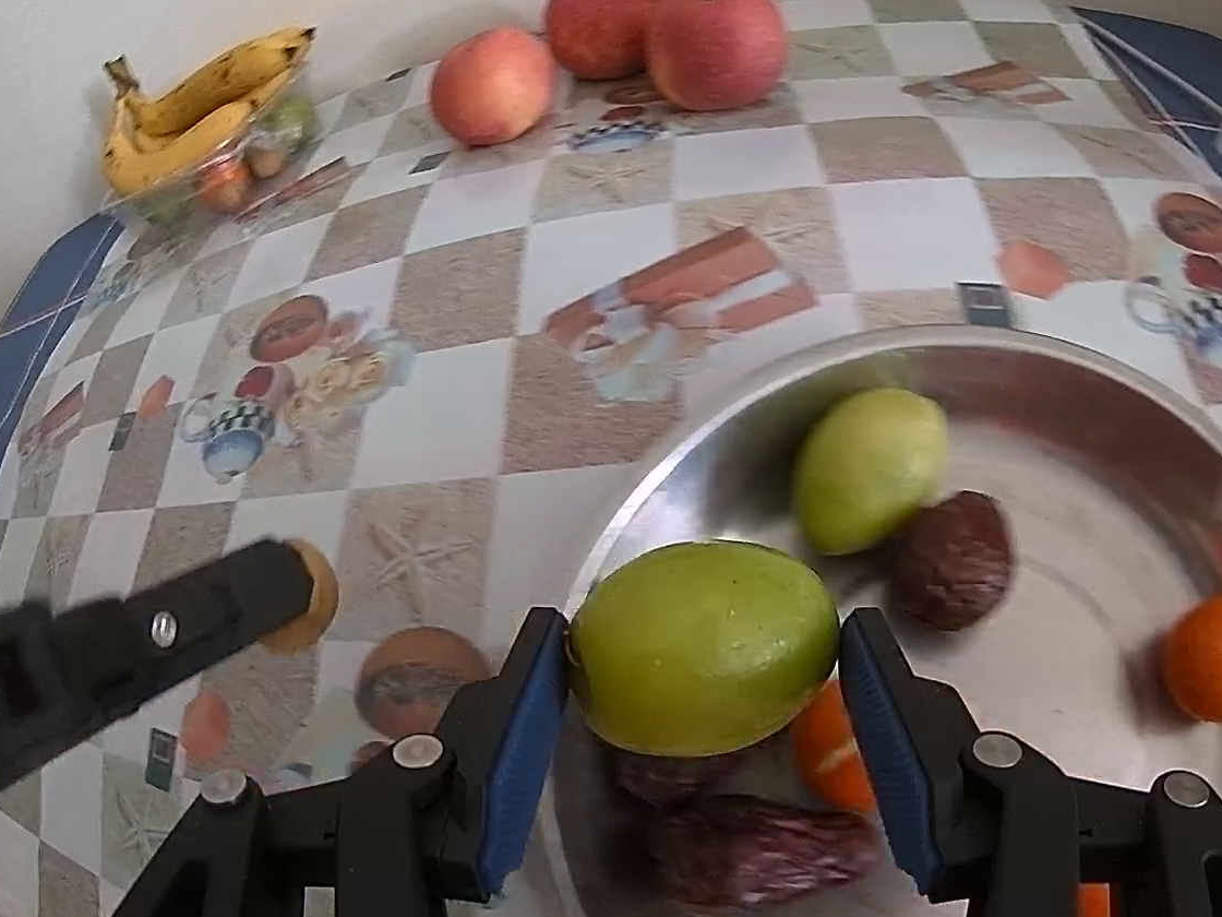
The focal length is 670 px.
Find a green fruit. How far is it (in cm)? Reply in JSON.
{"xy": [704, 650], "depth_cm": 10.5}
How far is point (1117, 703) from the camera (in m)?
0.156
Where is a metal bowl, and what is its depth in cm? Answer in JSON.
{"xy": [1135, 512], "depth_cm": 17.8}
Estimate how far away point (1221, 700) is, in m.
0.131
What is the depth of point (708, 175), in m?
0.281
